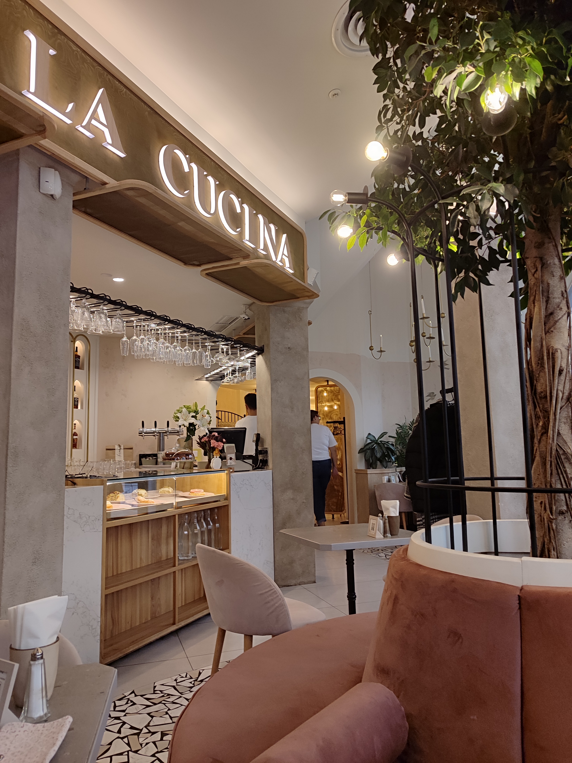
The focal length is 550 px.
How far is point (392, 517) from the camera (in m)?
2.709
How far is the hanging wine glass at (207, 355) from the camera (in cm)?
472.6
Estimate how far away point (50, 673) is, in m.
0.945
